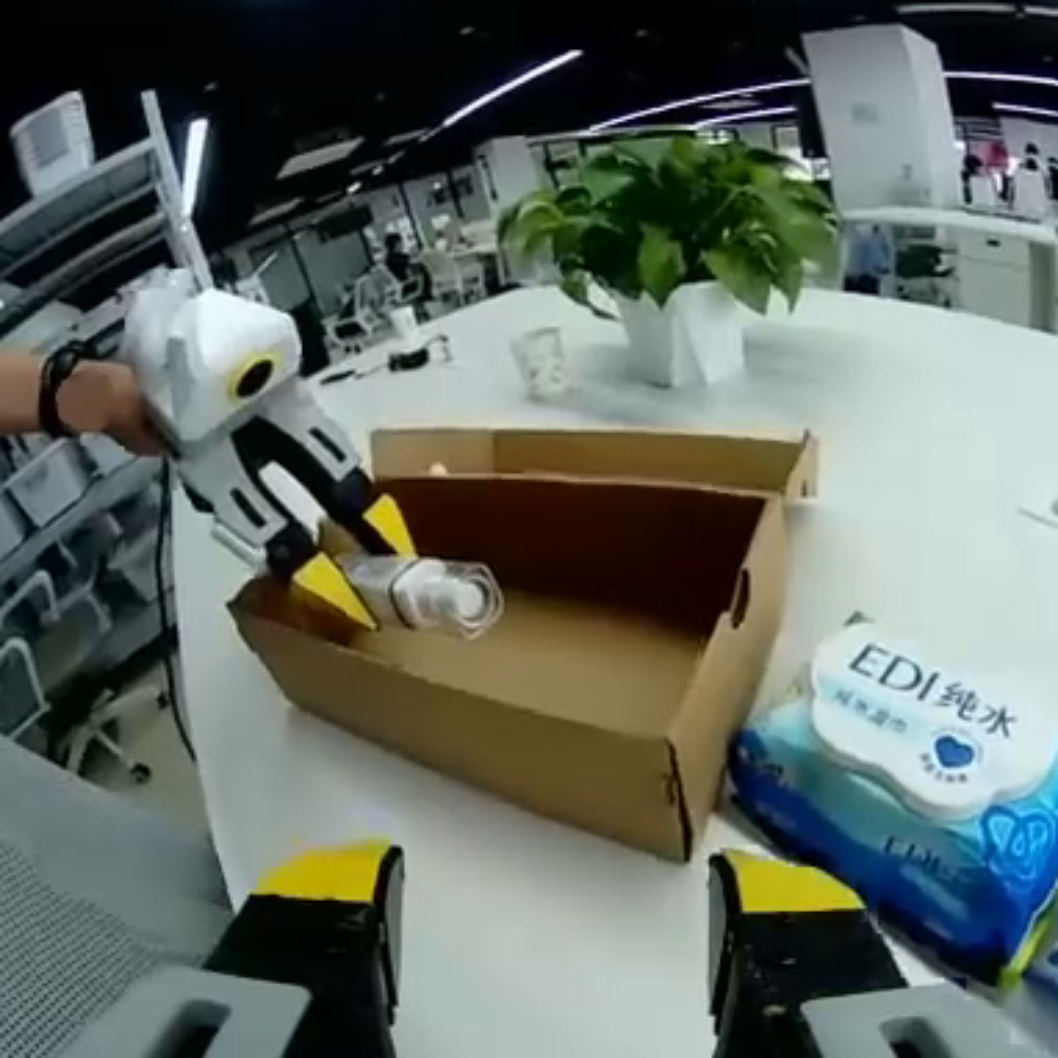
Prompt: A curtain drawn across the picture starting from the right side would cover which first, the bottle at pixel (408,591) or the wipe pack at pixel (907,771)?
Response: The wipe pack

Prompt: If the photo were flipped upside down, which of the potted plant at pixel (685,231) or the wipe pack at pixel (907,771) would end up nearer the bottom edge?
Response: The potted plant

Prompt: If the photo is rotated 90 degrees clockwise, which ends up farther right: the wipe pack at pixel (907,771) or the bottle at pixel (408,591)?
Response: The bottle

Prompt: Numbering them 1 and 2 from the right in this photo, which gets number 1, the bottle at pixel (408,591) or the potted plant at pixel (685,231)?
Response: The potted plant

